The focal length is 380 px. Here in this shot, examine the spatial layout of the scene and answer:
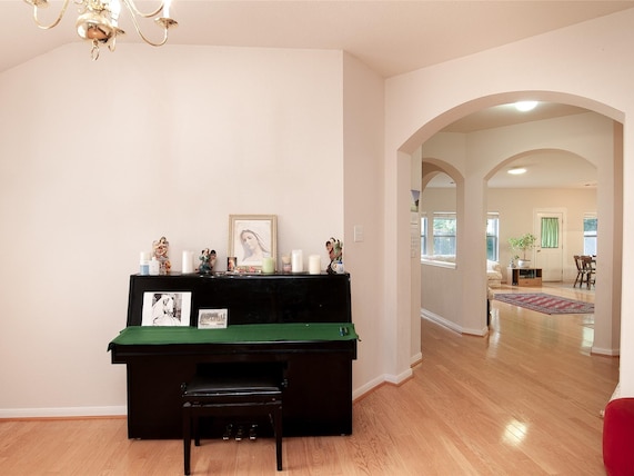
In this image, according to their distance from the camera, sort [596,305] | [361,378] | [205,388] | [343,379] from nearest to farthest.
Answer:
[205,388] < [343,379] < [361,378] < [596,305]

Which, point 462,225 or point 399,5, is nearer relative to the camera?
point 399,5

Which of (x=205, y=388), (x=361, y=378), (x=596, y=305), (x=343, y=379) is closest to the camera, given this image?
(x=205, y=388)

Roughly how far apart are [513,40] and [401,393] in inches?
118

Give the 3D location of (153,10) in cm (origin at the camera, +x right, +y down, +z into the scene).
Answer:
(-106, -147, 240)

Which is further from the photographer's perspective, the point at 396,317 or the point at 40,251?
the point at 396,317

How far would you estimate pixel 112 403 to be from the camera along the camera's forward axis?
284 cm

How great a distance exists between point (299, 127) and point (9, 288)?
100 inches

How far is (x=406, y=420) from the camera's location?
2.86 metres

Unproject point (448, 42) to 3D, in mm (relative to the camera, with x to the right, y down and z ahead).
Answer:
(1000, -1494, 2928)

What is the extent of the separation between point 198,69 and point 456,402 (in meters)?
3.43

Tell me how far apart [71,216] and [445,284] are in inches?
191

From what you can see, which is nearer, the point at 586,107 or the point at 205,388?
the point at 205,388

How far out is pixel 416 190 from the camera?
4.30 meters

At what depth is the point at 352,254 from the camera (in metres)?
3.16

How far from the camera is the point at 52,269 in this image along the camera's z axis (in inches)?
110

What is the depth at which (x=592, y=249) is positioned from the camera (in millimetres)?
11330

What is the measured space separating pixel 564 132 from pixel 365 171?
302cm

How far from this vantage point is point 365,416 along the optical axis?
2918 mm

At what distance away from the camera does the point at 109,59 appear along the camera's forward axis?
2843mm

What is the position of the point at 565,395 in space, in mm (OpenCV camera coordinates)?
(2155, 1364, 3361)

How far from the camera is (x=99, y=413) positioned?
9.26 feet

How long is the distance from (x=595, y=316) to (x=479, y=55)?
3.45 meters
